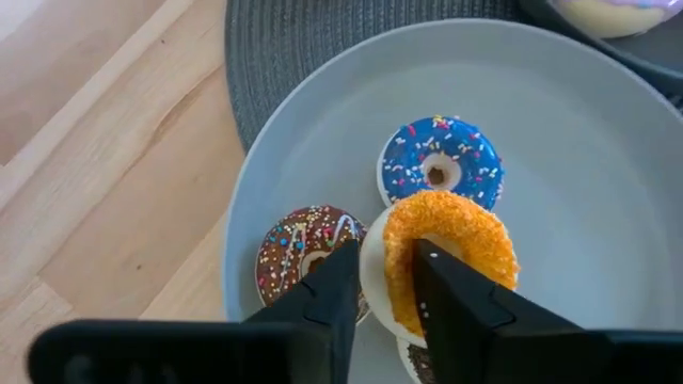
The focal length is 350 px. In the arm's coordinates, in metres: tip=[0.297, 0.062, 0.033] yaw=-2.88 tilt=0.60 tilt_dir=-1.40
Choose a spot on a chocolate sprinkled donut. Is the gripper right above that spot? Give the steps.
Chocolate sprinkled donut: at (299, 251)
Going straight down, the gripper lands at: (376, 256)
Error right in the image ≈ -0.025 m
Error up in the image ≈ 0.003 m
Image right, in the arm's axes = (cos(yaw), sin(yaw)) = (cos(-2.88), sin(-2.88)) = (-0.966, -0.259)
Image up, in the arm's axes = (-sin(yaw), cos(yaw)) = (0.259, -0.966)
Move = error right × image right + error up × image up = -0.025 × (-0.966, -0.259) + 0.003 × (0.259, -0.966) = (0.025, 0.004) m
Target = tip + move = (0.297, 0.062) + (0.025, 0.004) = (0.322, 0.066) m
Length of the move = √(0.025² + 0.004²) = 0.025 m
Lined up (within 0.02 m)? 0.025 ≥ 0.02, so no
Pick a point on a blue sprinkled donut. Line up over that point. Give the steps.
Blue sprinkled donut: at (440, 160)
Going straight down, the gripper lands at: (376, 256)
Error right in the image ≈ 0.028 m
Error up in the image ≈ 0.037 m
Image right, in the arm's axes = (cos(yaw), sin(yaw)) = (cos(-2.88), sin(-2.88)) = (-0.966, -0.259)
Image up, in the arm's axes = (-sin(yaw), cos(yaw)) = (0.259, -0.966)
Move = error right × image right + error up × image up = 0.028 × (-0.966, -0.259) + 0.037 × (0.259, -0.966) = (-0.017, -0.043) m
Target = tip + move = (0.297, 0.062) + (-0.017, -0.043) = (0.280, 0.019) m
Length of the move = √((-0.017)² + (-0.043)²) = 0.046 m
Lined up already (within 0.02 m)? 0.046 ≥ 0.02, so no
